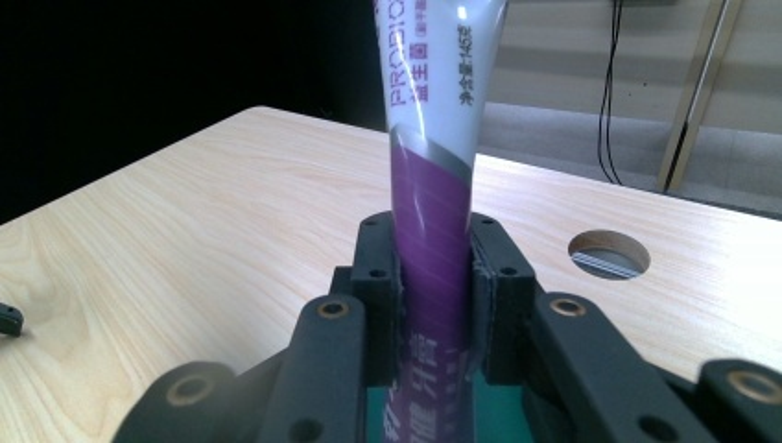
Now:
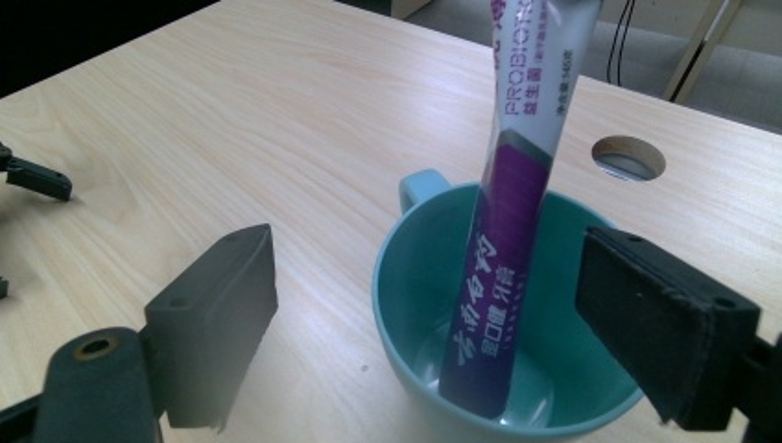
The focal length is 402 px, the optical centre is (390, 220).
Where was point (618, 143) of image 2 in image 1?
[597, 237]
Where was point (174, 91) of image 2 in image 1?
[153, 212]
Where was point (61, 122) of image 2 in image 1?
[39, 250]
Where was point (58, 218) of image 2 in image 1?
[2, 357]
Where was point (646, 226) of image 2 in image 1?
[637, 333]
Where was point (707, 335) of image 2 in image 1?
on the gripper
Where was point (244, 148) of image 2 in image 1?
[209, 268]
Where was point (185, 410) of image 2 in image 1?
on the gripper
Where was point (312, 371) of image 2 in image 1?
out of view
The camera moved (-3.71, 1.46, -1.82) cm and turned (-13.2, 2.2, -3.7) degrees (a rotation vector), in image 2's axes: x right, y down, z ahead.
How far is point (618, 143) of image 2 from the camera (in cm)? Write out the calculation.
Match in image 1: (597, 237)
Lens distortion: small
With the camera's turn undone = (597, 237) rotated by (13.2, -2.2, 3.7) degrees = (582, 157)
Shift in x = 582 - 618 = -36 px
Pixels from centre = 582 - 390 = 192 px
Depth = (focal length * move right - pixels from centre * move ahead) / shift = (402 * (-3.71) - 192 * (-1.82)) / (-36) = (-1491.42 - (-349.44)) / (-36) = -1141.98 / (-36) = 31.7 cm
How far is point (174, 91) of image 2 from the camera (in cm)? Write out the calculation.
Match in image 1: (153, 212)
Lens distortion: small
With the camera's turn undone = (153, 212) rotated by (13.2, -2.2, 3.7) degrees = (127, 99)
Shift in x = 127 - 174 = -47 px
Pixels from centre = 127 - 390 = -263 px
Depth = (focal length * move right - pixels from centre * move ahead) / shift = (402 * (-3.71) - (-263) * (-1.82)) / (-47) = (-1491.42 - 478.66) / (-47) = -1970.08 / (-47) = 41.9 cm
